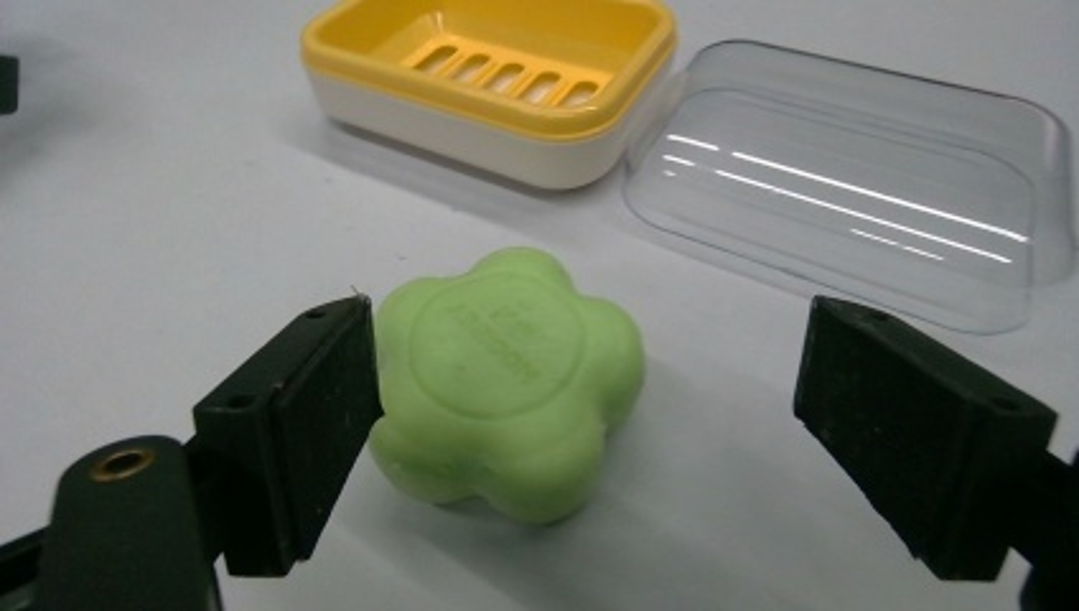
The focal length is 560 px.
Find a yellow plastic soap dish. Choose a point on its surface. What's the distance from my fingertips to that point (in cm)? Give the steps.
Where the fingertips would meet: pixel (582, 337), depth ≈ 11.2 cm
Yellow plastic soap dish: pixel (533, 87), depth ≈ 23.5 cm
Ahead = object depth - fingertip depth = 23.5 - 11.2 = 12.3 cm
Right of the fingertips ≈ -1.1 cm
Down from the fingertips ≈ -9.9 cm
Straight-line distance = √(ahead² + right² + down²) = √(12.3² + (-1.1)² + (-9.9)²) = 15.8 cm
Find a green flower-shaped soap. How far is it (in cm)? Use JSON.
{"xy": [510, 355], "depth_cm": 11.8}
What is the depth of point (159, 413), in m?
0.15
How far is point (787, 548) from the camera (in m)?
0.13
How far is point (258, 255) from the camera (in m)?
0.19
